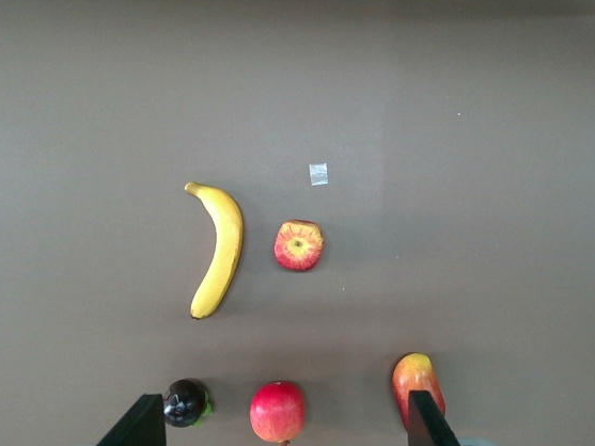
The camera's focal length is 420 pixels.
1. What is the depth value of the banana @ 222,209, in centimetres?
56.2 cm.
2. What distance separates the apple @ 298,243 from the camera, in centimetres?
53.5 cm.
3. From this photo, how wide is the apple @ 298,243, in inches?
2.5 in.
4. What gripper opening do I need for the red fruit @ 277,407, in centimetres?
7.2 cm.
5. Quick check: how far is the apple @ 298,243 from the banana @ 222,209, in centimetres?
11.7 cm.
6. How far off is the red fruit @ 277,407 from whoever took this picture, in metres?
0.545 m.
